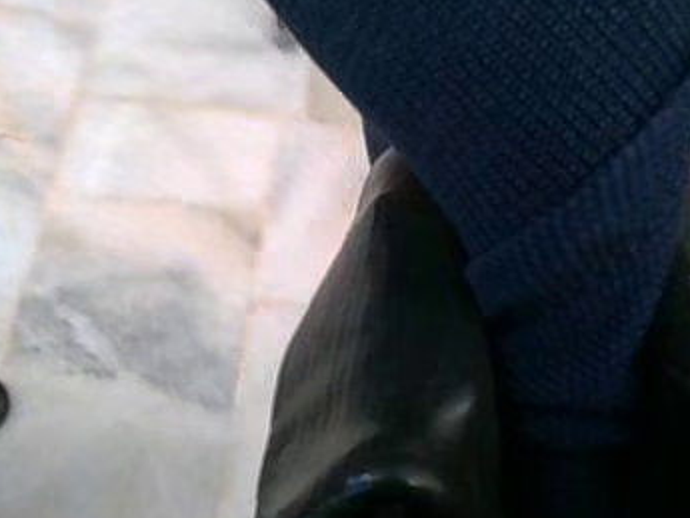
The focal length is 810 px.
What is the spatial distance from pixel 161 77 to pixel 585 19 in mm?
1014

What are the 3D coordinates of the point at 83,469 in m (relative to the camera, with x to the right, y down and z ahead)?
(-0.250, 0.202, 0.828)

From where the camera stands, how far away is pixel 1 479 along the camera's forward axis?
809mm

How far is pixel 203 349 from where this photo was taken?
89.6 cm

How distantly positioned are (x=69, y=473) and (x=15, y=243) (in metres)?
0.255

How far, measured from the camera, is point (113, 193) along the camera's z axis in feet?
3.118

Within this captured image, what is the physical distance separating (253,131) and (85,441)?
1.314 feet

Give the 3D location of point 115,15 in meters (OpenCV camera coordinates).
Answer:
(-0.288, -0.308, 1.041)

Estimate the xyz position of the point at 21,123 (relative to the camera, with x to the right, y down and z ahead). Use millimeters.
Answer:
(-368, -157, 965)

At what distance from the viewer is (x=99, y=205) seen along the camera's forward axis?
3.090ft

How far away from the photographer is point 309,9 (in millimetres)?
59

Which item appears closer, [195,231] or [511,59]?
[511,59]

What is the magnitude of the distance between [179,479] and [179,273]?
22.1cm

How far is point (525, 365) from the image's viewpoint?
0.060 meters

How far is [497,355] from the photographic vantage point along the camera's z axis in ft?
0.198

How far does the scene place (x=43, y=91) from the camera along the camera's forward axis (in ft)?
3.230

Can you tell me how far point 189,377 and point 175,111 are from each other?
12.95 inches

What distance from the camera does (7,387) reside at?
847mm

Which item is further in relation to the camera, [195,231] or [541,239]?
[195,231]
